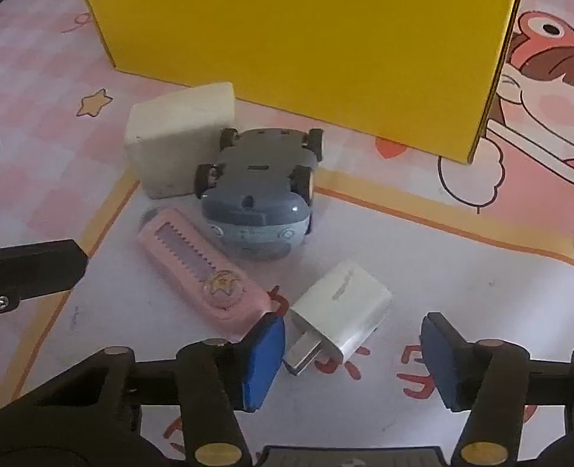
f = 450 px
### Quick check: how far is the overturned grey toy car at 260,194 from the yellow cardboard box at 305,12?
84 millimetres.

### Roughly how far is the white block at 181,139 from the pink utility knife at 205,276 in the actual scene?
60 millimetres.

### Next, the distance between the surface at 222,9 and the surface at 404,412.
191 millimetres.

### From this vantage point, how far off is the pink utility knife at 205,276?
182 millimetres.

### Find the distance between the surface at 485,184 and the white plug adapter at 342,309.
105 millimetres.

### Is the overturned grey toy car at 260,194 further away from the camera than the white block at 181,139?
No.

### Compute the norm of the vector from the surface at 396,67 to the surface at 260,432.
158 millimetres.

